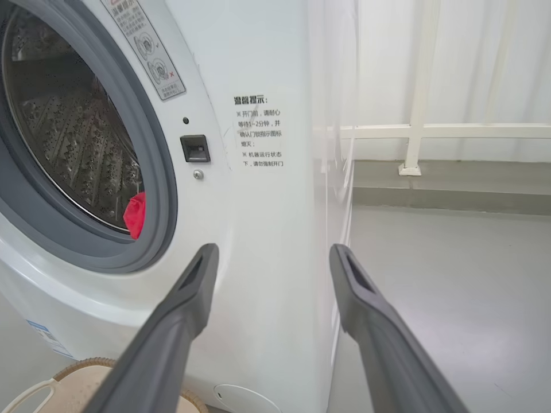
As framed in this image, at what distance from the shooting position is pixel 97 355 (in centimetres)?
47.8

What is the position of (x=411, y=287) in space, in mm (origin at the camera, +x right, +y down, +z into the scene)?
(315, 188, 657)

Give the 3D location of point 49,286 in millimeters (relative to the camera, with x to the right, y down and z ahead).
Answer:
(-346, 123, 407)

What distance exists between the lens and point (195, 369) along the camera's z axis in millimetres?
377

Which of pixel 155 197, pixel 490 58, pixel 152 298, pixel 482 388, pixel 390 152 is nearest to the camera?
pixel 155 197

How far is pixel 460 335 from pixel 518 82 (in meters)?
0.78

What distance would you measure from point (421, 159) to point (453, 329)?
2.252 ft

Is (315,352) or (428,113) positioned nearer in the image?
(315,352)

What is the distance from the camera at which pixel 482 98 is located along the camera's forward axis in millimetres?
876

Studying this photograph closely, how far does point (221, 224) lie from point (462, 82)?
970 millimetres

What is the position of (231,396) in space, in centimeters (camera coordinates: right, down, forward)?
(-6.3, 26.7, 38.7)

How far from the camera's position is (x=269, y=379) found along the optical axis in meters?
0.33

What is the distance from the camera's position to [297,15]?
0.460 feet

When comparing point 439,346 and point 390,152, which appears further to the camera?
point 390,152

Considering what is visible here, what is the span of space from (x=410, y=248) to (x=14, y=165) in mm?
855

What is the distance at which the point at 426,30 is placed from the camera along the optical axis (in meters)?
0.75

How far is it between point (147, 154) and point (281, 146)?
0.12 m

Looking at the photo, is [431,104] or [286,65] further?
[431,104]

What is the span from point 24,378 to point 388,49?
4.122ft

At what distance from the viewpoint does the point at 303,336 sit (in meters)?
0.27

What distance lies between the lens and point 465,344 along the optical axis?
52.5cm

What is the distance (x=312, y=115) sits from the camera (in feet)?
0.55

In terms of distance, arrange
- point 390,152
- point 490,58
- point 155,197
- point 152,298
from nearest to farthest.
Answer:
point 155,197
point 152,298
point 490,58
point 390,152
